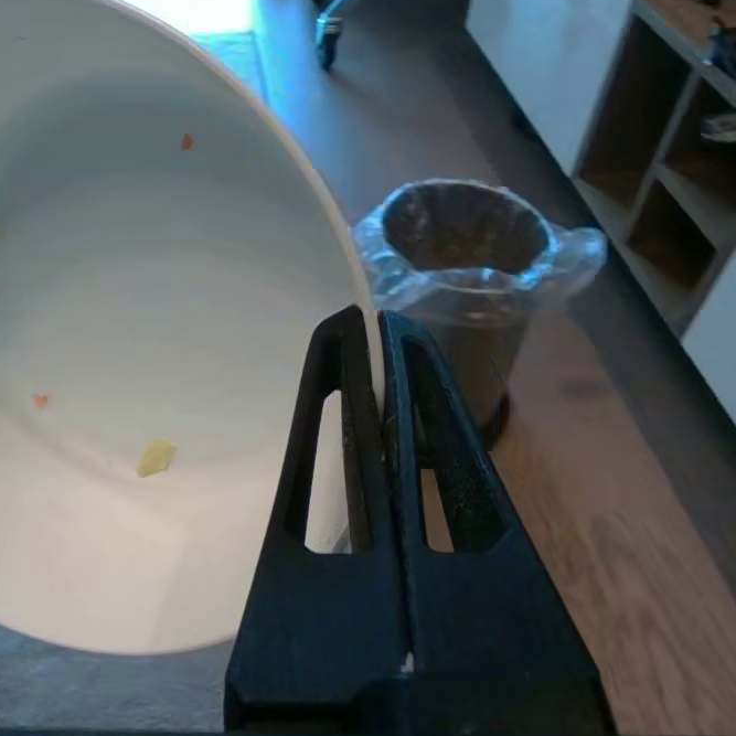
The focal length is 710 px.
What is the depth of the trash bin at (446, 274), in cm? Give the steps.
Actual size ≈ 21.2 cm
Edge pixels: (361, 222), (527, 325)
Size in the image = √((527 − 361)² + (325 − 222)²) = 195 px
Distance = focal length × actual size ÷ size in the image = 710 × 21.2 ÷ 195 = 77.2 cm
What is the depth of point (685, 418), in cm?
101.3
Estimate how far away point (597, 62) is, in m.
1.093
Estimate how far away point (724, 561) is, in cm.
87.0
